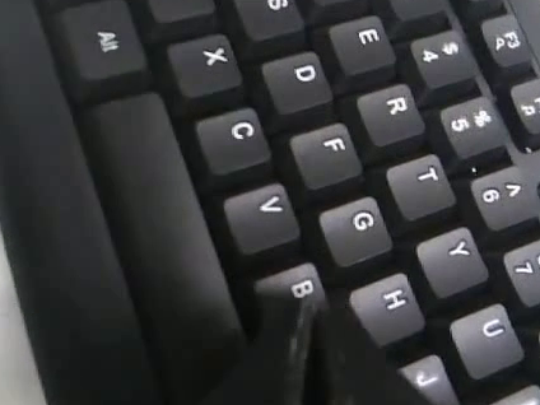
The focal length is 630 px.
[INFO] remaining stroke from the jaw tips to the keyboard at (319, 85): 4.8 centimeters
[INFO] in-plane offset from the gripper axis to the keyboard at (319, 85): right 0.3 centimeters and up 4.7 centimeters
